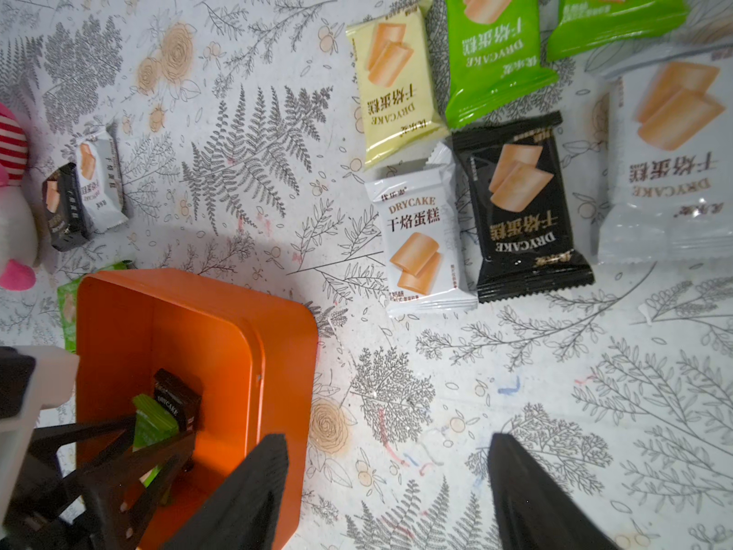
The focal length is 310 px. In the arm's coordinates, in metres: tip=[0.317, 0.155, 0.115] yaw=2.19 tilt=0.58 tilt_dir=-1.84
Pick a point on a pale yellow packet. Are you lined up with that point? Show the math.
Pale yellow packet: at (399, 106)
Spot straight below the gripper: (453, 360)
Gap right in the image ≈ -0.027 m
Gap up in the image ≈ 0.140 m
Image right, in the arm's axes = (cos(yaw), sin(yaw)) = (cos(2.19), sin(2.19)) = (-0.580, 0.814)
Image up, in the arm's axes = (-sin(yaw), cos(yaw)) = (-0.814, -0.580)
Move = gap right × image right + gap up × image up = -0.027 × (-0.580, 0.814) + 0.140 × (-0.814, -0.580) = (-0.098, -0.103) m
Target = tip + move = (0.317, 0.155) + (-0.098, -0.103) = (0.219, 0.052) m
Distance to move = √((-0.098)² + (-0.103)²) = 0.142 m
Lined up (within 0.02 m)? 0.142 ≥ 0.02, so no
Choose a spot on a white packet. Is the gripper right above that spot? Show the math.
White packet: at (677, 157)
Spot straight below the gripper: (453, 360)
Gap right in the image ≈ 0.099 m
Gap up in the image ≈ 0.098 m
Image right, in the arm's axes = (cos(yaw), sin(yaw)) = (cos(2.19), sin(2.19)) = (-0.580, 0.814)
Image up, in the arm's axes = (-sin(yaw), cos(yaw)) = (-0.814, -0.580)
Move = gap right × image right + gap up × image up = 0.099 × (-0.580, 0.814) + 0.098 × (-0.814, -0.580) = (-0.137, 0.024) m
Target = tip + move = (0.317, 0.155) + (-0.137, 0.024) = (0.180, 0.179) m
Distance to move = √((-0.137)² + 0.024²) = 0.139 m
Lined up (within 0.02 m)? 0.139 ≥ 0.02, so no
